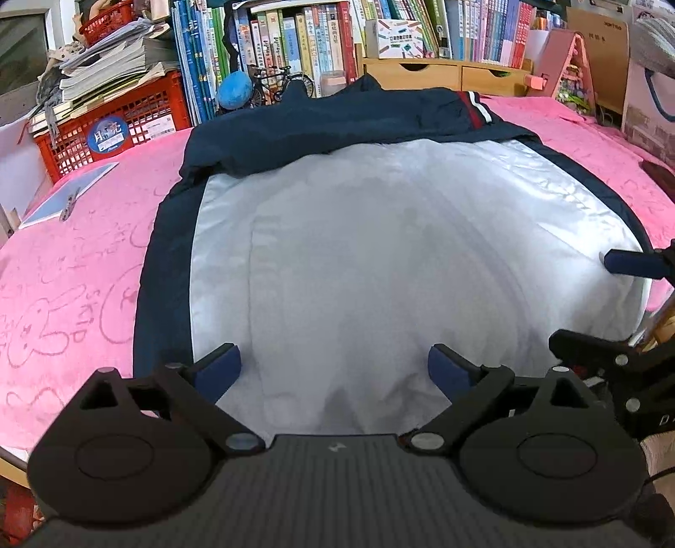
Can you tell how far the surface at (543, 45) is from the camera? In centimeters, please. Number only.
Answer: 50.6
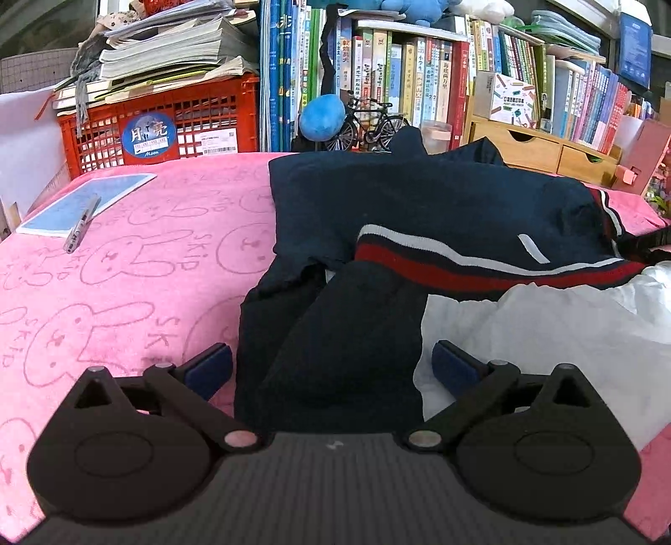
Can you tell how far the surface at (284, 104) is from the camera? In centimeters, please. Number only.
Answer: 42.8
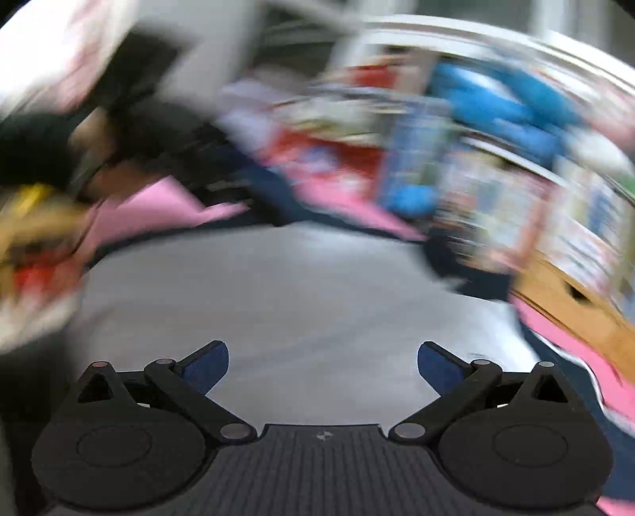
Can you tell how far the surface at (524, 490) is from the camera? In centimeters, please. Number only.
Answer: 3.2
